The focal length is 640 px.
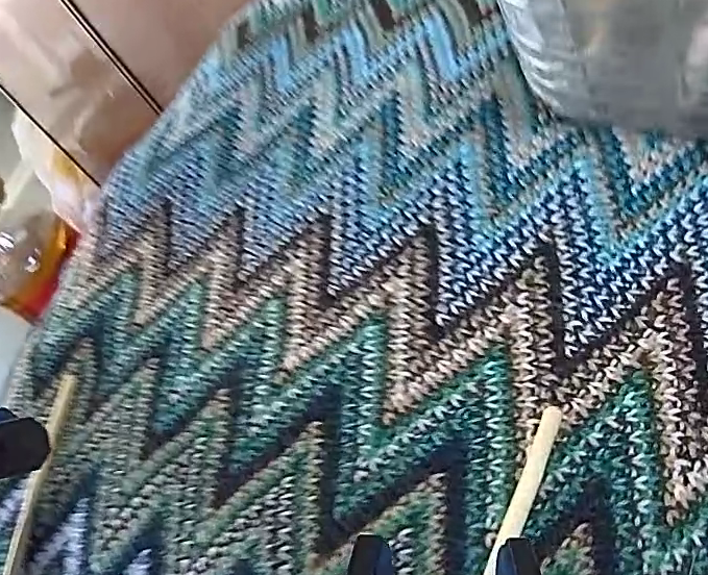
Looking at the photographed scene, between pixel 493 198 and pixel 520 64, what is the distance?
0.057m

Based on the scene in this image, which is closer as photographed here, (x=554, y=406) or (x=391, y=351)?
(x=554, y=406)

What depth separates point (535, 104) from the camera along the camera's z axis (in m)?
0.228

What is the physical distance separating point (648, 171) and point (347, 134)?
0.401 ft

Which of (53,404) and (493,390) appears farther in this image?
(53,404)

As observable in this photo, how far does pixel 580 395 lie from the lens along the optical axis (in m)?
0.163

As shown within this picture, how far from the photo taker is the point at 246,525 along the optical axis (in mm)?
187

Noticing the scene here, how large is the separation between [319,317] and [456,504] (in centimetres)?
8.1

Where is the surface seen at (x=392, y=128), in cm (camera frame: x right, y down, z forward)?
(1.4, -6.4, 25.2)

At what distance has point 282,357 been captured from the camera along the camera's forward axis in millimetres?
214

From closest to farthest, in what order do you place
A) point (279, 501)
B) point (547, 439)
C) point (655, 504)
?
1. point (655, 504)
2. point (547, 439)
3. point (279, 501)

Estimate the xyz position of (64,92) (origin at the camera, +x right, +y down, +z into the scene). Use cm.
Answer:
(-33.6, -23.3, 66.7)

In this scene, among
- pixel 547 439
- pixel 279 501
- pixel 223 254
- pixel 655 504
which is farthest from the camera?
pixel 223 254

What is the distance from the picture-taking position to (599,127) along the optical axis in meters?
0.210

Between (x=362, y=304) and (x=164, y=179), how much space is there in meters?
0.139

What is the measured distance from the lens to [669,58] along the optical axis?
0.169m

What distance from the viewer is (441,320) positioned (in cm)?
19.4

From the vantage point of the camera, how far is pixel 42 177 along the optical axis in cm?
88.1

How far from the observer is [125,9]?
0.497 metres

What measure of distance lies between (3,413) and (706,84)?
0.274 meters

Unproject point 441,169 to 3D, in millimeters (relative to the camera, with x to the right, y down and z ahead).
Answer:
(31, -43, 228)

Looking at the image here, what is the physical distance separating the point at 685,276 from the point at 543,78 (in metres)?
0.088
